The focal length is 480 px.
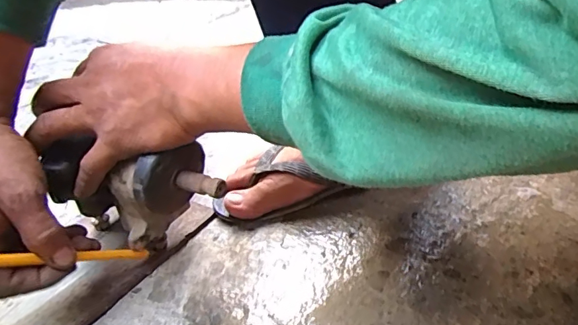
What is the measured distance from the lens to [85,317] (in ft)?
1.253

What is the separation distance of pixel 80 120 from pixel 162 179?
7.0 cm

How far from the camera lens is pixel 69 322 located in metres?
0.378

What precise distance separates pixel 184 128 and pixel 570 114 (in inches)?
10.10

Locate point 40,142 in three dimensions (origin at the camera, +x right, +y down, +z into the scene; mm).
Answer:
(-185, -14, 370)

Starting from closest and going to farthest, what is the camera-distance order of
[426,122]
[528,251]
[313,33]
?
[426,122], [313,33], [528,251]

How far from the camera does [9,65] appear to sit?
1.111 feet

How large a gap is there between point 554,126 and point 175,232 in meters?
0.375

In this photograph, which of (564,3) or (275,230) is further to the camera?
(275,230)

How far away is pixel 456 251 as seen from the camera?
1.284 feet

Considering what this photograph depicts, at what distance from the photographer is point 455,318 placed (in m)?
0.331

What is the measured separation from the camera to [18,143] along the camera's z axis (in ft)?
1.084

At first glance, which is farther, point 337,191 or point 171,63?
point 337,191

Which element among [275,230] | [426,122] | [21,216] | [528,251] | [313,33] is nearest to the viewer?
[426,122]

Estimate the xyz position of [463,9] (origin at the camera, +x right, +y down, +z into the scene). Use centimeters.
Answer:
(6.3, -5.5, 17.1)

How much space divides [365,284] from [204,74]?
0.662 feet

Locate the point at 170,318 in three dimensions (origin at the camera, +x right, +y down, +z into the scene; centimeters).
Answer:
(-9.2, 12.3, 37.6)

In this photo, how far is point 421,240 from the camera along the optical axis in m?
0.411

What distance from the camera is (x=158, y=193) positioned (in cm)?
36.6

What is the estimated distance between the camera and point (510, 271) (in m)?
0.364

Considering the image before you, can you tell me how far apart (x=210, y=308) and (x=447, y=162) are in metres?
0.261

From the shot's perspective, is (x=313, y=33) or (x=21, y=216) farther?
(x=21, y=216)

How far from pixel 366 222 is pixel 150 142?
20.7cm
